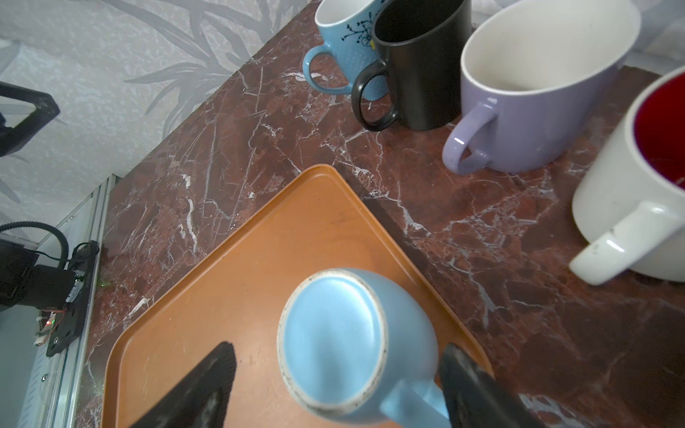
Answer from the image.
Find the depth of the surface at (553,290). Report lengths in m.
That's 0.166 m.
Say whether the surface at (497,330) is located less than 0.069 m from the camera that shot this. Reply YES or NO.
NO
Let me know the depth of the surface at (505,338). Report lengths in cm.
Roughly 16.7 cm from the viewpoint.
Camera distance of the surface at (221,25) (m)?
Around 0.555 m.
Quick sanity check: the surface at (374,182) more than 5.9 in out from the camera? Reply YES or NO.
YES
